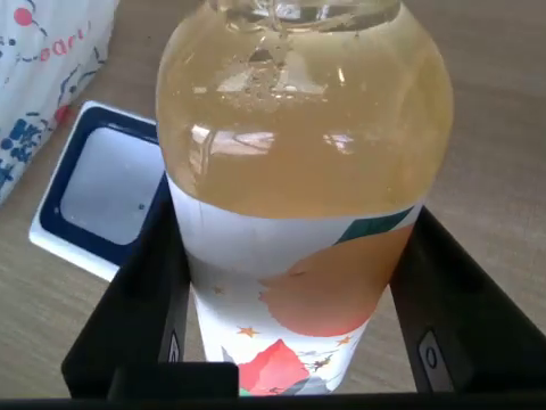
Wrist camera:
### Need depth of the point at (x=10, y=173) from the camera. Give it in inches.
12.1 inches

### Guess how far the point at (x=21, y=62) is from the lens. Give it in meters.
0.275 meters

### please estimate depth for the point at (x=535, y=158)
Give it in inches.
11.1 inches

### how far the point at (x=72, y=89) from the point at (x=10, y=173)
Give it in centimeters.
9.3 centimeters

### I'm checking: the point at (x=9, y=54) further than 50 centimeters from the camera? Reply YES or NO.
NO

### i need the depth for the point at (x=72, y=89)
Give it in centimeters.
33.2 centimeters

